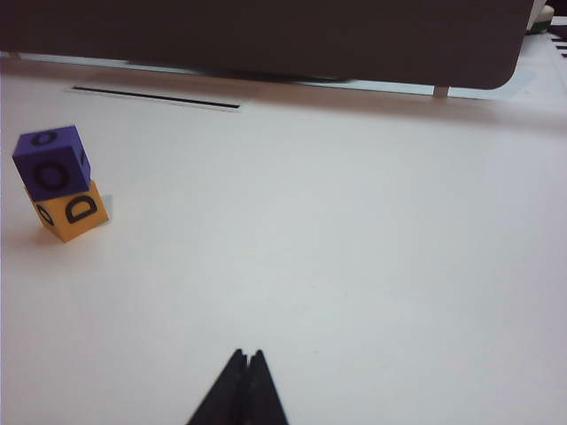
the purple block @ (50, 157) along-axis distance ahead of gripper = 0.27 metres
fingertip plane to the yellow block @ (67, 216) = 0.27 metres
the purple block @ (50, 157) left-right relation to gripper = Left
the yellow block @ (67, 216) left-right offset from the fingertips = Left: 0.22 metres
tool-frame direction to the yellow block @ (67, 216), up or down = Down
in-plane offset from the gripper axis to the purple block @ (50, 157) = Left: 0.21 metres, down: 0.07 metres
